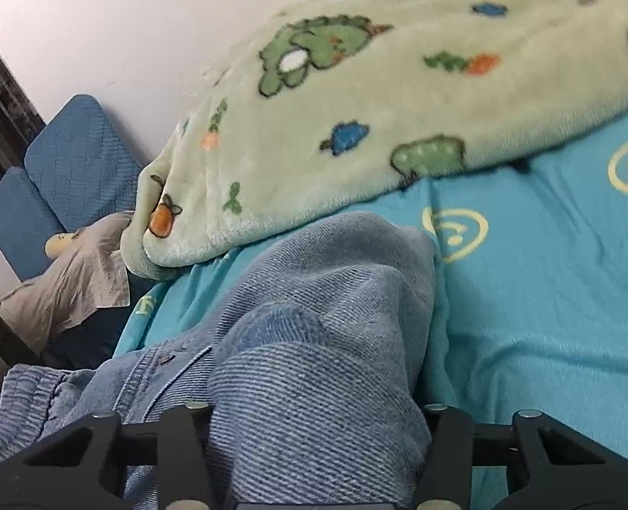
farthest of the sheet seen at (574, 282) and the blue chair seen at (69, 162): the blue chair
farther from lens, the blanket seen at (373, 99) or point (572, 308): the blanket seen at (373, 99)
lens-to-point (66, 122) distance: 105 cm
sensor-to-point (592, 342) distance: 16 cm
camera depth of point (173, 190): 59 cm
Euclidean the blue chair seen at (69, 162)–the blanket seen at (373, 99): 101 cm
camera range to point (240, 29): 97 cm
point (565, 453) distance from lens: 7 cm
